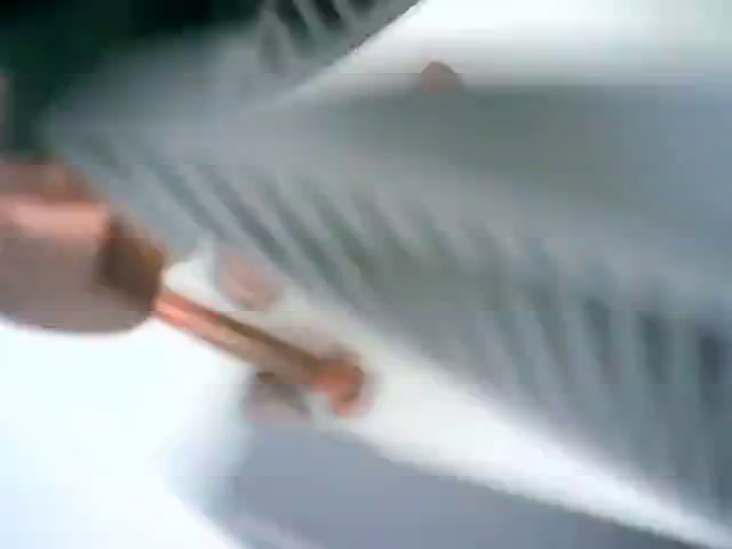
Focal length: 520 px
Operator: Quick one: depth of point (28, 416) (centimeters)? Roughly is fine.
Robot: 26 centimeters
